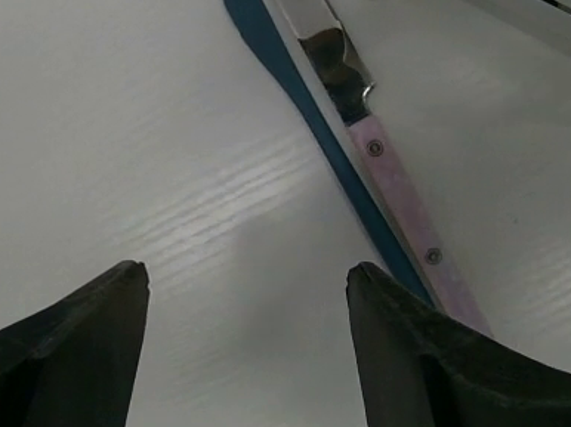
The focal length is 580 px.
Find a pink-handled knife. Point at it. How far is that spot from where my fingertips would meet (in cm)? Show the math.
Where the fingertips would meet: pixel (243, 269), depth ≈ 14.9 cm
Pink-handled knife: pixel (318, 31), depth ≈ 22.4 cm
Ahead = object depth - fingertip depth = 22.4 - 14.9 = 7.5 cm
Right of the fingertips ≈ 2.6 cm
Down from the fingertips ≈ -8.4 cm
Straight-line distance = sqrt(ahead^2 + right^2 + down^2) = sqrt(7.5^2 + 2.6^2 + (-8.4)^2) = 11.6 cm
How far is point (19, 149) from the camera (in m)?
0.239
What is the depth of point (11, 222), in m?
0.240
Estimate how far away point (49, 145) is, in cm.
23.7
